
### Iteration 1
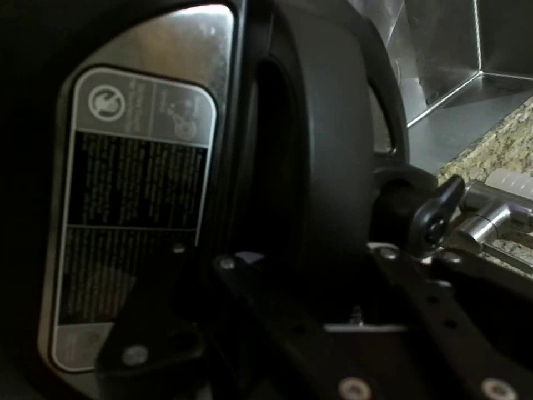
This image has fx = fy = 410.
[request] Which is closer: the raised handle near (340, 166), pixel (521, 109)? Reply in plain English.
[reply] The raised handle near (340, 166) is closer.
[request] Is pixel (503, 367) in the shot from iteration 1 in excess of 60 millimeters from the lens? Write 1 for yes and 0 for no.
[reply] 1
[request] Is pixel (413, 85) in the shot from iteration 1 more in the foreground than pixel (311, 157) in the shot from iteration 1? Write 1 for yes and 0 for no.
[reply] 0

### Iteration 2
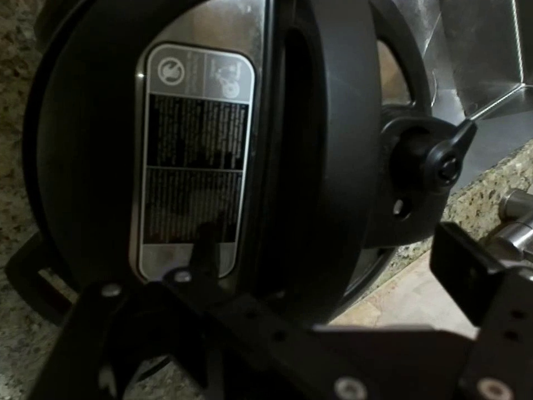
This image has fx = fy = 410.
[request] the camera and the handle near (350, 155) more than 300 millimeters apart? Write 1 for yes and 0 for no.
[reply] 0
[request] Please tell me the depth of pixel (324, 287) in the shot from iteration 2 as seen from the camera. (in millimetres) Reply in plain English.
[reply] That's 181 millimeters.
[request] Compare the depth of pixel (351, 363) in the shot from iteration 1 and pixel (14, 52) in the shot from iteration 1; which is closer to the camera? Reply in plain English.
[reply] It's pixel (351, 363) in the shot from iteration 1.
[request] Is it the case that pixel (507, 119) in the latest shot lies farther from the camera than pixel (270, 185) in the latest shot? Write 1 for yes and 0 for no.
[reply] 1
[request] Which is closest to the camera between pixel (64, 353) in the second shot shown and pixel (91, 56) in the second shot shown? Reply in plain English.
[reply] Closer: pixel (64, 353) in the second shot shown
